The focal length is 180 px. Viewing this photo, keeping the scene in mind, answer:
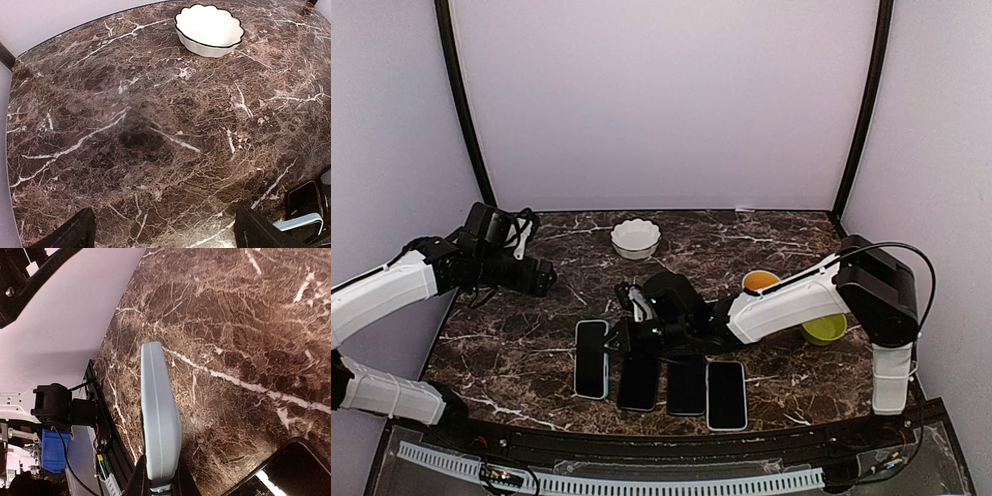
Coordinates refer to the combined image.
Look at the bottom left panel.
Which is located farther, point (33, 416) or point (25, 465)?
point (25, 465)

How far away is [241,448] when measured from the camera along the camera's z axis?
142mm

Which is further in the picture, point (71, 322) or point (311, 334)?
point (71, 322)

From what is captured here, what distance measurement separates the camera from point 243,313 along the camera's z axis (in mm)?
166

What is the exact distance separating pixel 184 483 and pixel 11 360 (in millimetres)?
602

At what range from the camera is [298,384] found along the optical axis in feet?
0.38

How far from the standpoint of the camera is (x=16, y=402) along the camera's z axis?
0.27m

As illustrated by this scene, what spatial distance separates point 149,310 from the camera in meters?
0.31

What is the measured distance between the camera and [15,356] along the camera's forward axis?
0.42m

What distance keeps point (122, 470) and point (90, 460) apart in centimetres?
17.8

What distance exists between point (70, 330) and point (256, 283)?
48.4 cm

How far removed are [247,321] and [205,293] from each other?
0.08m

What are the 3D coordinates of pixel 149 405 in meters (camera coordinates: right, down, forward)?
(-0.004, 0.012, 0.062)

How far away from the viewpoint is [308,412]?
103mm

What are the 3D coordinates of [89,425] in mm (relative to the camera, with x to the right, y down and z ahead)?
(-163, 121, 370)

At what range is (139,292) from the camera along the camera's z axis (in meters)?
0.37

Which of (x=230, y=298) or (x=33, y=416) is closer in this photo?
(x=230, y=298)
